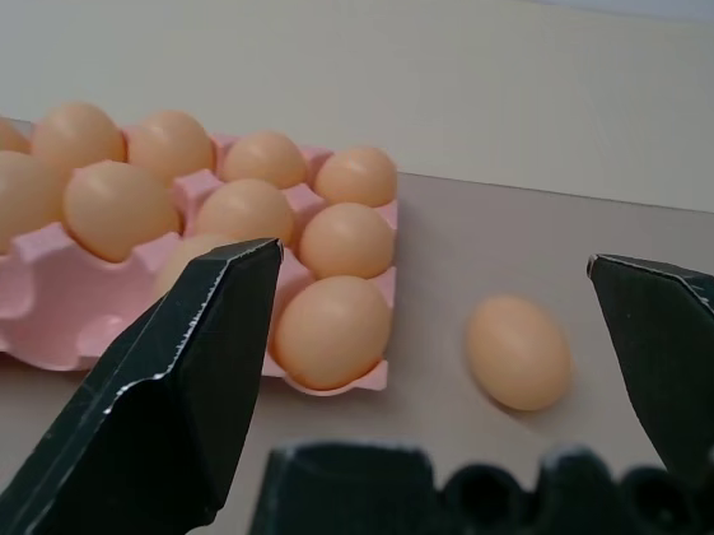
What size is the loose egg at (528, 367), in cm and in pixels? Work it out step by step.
Physical size ≈ 4.8 cm
Edges: (478, 304), (556, 402)
Apparent size = sqrt((556 - 478)^2 + (402 - 304)^2) = 125 px
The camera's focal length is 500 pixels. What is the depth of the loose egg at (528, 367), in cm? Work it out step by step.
Distance from the camera = focal length * physical size / apparent size = 500 * 4.8 / 125 = 19.2 cm
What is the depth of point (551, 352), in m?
0.19
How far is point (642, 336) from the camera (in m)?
0.08
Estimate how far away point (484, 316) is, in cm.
20.4
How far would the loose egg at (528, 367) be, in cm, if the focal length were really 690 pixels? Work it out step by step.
Distance from the camera = focal length * physical size / apparent size = 690 * 4.8 / 125 = 26.5 cm
